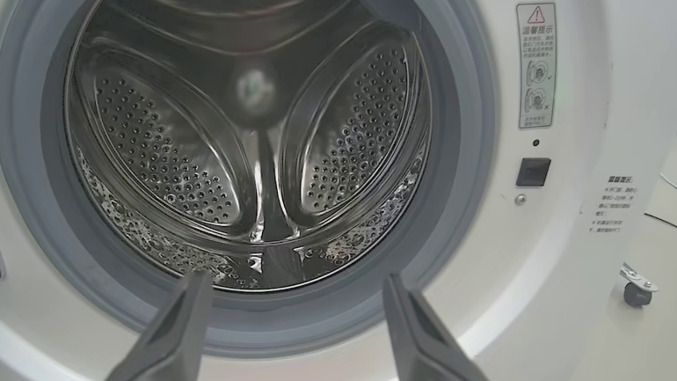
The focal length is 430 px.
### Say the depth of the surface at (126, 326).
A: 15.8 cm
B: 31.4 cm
B

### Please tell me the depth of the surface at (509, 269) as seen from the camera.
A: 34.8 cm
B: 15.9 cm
A

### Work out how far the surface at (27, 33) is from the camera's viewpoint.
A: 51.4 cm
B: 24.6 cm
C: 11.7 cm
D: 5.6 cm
B

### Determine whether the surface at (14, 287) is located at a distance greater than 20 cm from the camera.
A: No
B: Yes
B

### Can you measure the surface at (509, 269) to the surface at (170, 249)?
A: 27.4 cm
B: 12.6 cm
A

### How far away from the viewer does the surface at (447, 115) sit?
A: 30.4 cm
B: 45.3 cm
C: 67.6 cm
A

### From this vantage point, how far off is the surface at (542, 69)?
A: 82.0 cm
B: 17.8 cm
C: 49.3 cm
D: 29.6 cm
D

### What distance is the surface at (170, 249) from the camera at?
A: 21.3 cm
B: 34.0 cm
B

